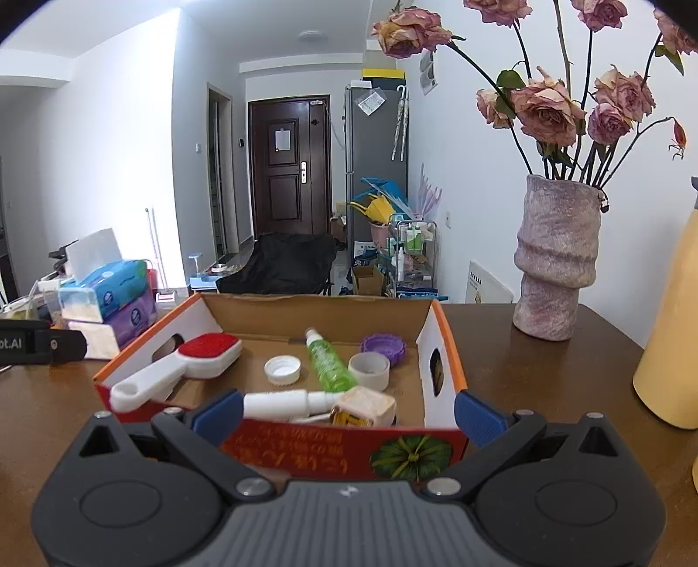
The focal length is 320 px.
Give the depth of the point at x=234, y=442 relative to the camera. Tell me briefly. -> 8.9 inches from the camera.
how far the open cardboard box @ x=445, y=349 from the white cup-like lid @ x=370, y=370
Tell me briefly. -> Around 3.8 inches, point to point.
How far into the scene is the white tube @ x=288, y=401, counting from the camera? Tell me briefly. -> Looks like 11.5 inches.
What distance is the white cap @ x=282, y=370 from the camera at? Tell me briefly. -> Depth: 14.0 inches.
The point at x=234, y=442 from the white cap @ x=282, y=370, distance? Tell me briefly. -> Best guess: 5.3 inches.
